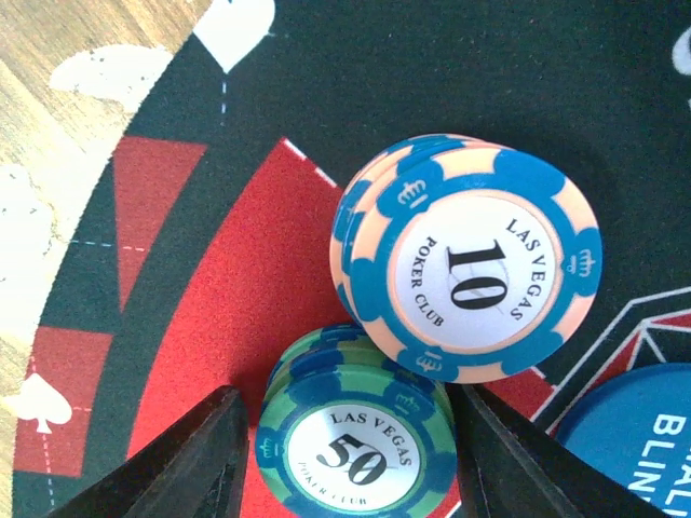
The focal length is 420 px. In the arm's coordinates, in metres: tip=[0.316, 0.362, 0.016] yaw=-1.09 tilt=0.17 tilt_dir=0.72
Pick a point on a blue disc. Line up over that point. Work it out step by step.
Blue disc: pixel (629, 428)
Where the gripper would land: (349, 405)
Offset right in the image ≈ 0.061 m
Offset up in the image ≈ -0.002 m
Image right, in the arm's axes = (cos(yaw), sin(yaw)) = (cos(-1.09), sin(-1.09)) = (0.462, -0.887)
Image up, in the arm's axes = (-sin(yaw), cos(yaw)) = (0.887, 0.462)
Move = offset right × image right + offset up × image up = 0.061 × (0.462, -0.887) + (-0.002) × (0.887, 0.462) = (0.026, -0.055) m
Goal = tip + move = (0.316, 0.362) + (0.026, -0.055) = (0.342, 0.307) m
Distance to move = √(0.026² + (-0.055)²) = 0.061 m
Lined up before the move (within 0.02 m)? 0.061 ≥ 0.02, so no
